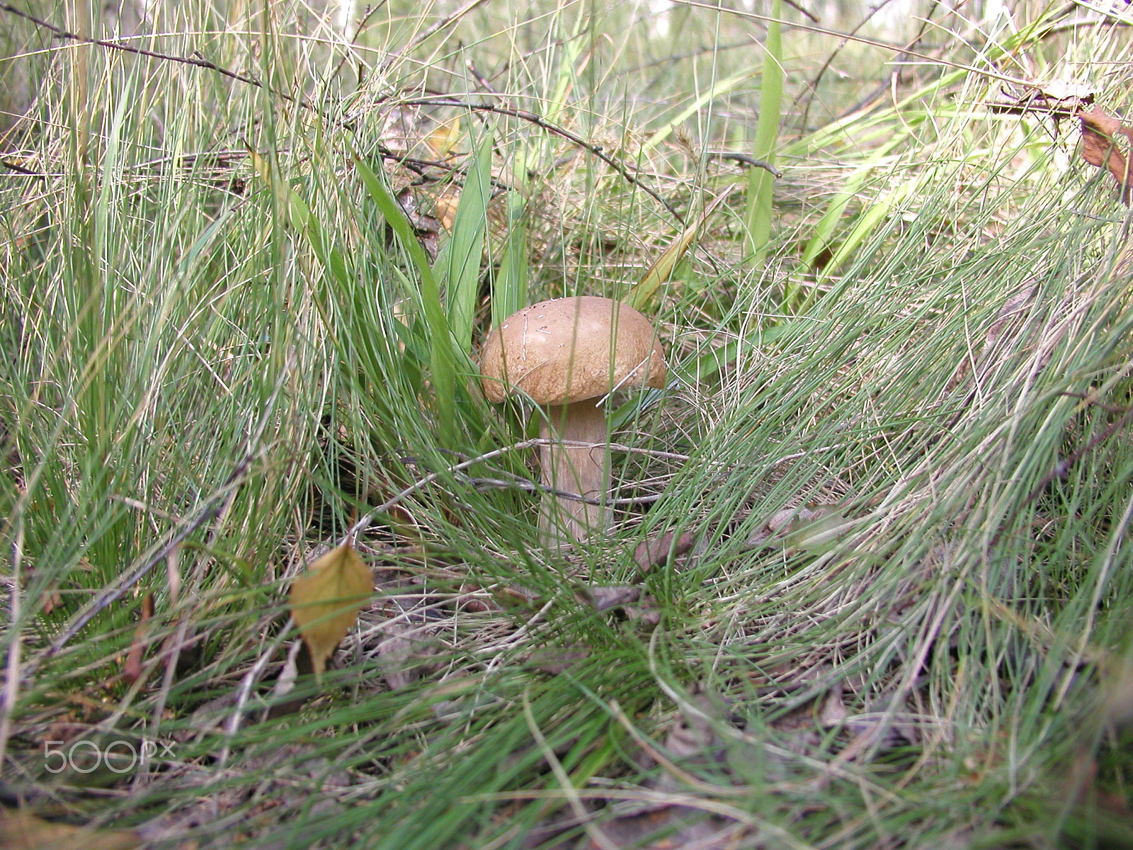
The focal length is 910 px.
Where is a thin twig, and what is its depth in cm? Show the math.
Location: (549, 129)
Endpoints: (399, 102), (685, 222)
Span in the image = √((685 − 399)² + (222 − 102)²) = 310 px
Physical span ≈ 16.7 cm
Depth = focal length × physical span / span in the image = 910 × 16.7 / 310 = 49.0 cm
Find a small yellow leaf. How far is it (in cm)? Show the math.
Location: (330, 601)
Endpoints: (315, 674), (348, 543)
Span in the image = √((348 − 315)² + (674 − 543)²) = 135 px
Physical span ≈ 4.7 cm
Depth = focal length × physical span / span in the image = 910 × 4.7 / 135 = 31.7 cm
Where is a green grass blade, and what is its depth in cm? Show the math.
Location: (467, 247)
Endpoints: (458, 347), (485, 136)
Span in the image = √((485 − 458)² + (347 − 136)²) = 213 px
Physical span ≈ 10.6 cm
Depth = focal length × physical span / span in the image = 910 × 10.6 / 213 = 45.3 cm
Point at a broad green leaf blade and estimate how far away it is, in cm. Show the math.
Location: (428, 305)
Endpoints: (357, 156), (454, 443)
Span in the image = √((454 − 357)² + (443 − 156)²) = 303 px
Physical span ≈ 13.6 cm
Depth = focal length × physical span / span in the image = 910 × 13.6 / 303 = 40.8 cm
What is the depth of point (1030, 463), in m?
0.344
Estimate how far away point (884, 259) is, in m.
0.491
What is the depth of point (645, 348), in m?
0.417
